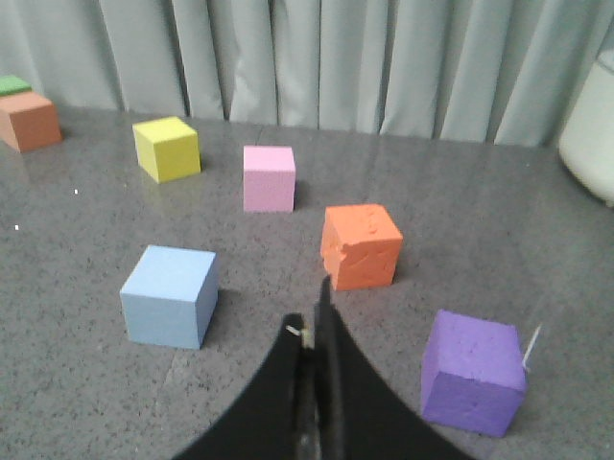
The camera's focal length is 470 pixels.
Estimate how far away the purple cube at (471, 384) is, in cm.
33.8
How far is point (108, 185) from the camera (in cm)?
59.8
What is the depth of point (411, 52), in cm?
69.9
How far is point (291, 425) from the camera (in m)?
0.071
